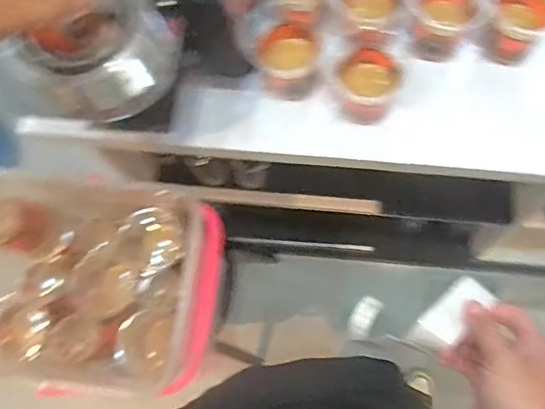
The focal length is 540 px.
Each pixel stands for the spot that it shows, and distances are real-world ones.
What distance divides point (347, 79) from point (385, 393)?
0.359 meters

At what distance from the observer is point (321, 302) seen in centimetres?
145.2

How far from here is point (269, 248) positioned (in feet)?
4.776

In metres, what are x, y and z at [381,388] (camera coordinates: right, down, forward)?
(0.118, 0.197, 0.573)

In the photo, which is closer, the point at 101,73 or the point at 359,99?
the point at 101,73

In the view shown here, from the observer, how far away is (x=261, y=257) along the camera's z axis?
4.826 feet

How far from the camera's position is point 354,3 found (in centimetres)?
65.6

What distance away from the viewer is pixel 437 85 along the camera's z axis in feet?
2.286

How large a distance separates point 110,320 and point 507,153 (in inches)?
23.88

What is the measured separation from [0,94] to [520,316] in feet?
4.835

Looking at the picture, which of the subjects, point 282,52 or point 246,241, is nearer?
point 282,52

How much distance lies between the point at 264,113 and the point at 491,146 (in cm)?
31.6

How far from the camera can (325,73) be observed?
641 millimetres

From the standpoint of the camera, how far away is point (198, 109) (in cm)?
68.0

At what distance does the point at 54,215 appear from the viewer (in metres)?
0.801

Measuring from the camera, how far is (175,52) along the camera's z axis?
21.43 inches

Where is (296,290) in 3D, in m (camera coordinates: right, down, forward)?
(0.070, 0.229, 1.466)

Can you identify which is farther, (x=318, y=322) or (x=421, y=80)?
(x=318, y=322)

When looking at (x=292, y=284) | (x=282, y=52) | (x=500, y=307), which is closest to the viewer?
(x=500, y=307)

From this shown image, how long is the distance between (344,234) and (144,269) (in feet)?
2.230

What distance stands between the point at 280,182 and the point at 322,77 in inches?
21.35

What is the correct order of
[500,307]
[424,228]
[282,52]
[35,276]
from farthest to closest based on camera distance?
1. [424,228]
2. [35,276]
3. [282,52]
4. [500,307]

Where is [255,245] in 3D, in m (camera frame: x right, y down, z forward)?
(-0.039, 0.107, 1.438)
